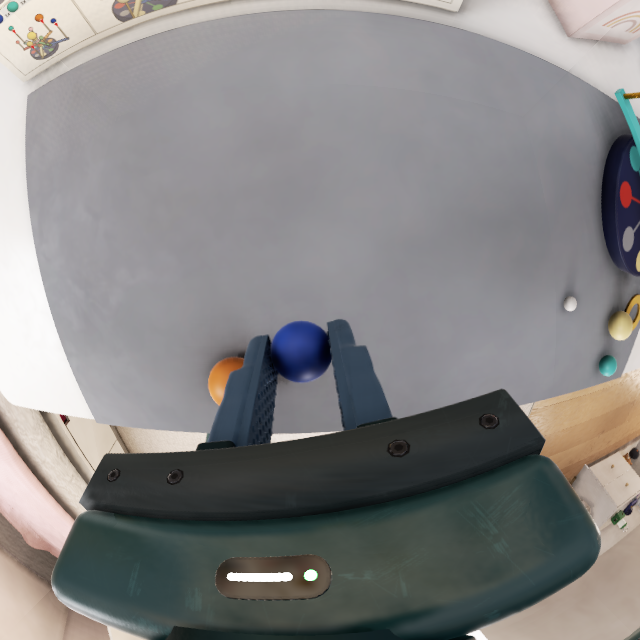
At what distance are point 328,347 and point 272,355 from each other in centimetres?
2.6

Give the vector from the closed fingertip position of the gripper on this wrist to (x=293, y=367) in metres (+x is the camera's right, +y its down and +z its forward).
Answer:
(-0.002, 0.008, -0.022)

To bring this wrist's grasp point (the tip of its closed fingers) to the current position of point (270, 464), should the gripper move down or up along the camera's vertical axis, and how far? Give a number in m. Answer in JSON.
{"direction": "down", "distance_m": 0.018}

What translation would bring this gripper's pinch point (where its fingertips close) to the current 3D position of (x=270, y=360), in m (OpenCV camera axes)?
(-0.014, 0.006, -0.014)

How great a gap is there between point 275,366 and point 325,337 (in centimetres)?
2.7

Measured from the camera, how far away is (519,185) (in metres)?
0.201

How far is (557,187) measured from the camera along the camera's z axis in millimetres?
200

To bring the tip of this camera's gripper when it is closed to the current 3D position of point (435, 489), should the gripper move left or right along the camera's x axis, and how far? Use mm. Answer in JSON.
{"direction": "right", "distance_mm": 30}

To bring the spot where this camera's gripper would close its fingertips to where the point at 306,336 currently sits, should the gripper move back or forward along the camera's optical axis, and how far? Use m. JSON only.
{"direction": "back", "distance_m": 0.020}

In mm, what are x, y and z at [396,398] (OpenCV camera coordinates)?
(75, 77, 282)

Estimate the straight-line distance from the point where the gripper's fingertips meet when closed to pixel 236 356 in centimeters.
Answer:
12.2

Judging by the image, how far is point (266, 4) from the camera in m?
0.140

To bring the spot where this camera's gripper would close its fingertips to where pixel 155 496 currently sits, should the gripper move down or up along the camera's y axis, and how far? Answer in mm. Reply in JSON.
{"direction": "down", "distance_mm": 27}

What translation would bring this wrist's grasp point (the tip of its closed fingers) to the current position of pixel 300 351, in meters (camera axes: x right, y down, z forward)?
(0.001, 0.001, -0.023)

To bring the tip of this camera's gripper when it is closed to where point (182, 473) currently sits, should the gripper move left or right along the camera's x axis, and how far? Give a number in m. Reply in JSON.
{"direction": "left", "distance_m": 0.023}

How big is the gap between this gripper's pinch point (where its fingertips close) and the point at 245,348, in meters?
0.114

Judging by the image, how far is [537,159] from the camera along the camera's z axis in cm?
19.0

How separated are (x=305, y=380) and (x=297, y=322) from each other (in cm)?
2.7

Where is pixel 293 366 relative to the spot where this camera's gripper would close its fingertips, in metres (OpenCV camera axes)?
(-0.002, 0.008, -0.022)

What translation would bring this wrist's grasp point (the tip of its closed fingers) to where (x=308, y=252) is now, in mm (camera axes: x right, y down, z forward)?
(1, -63, 69)
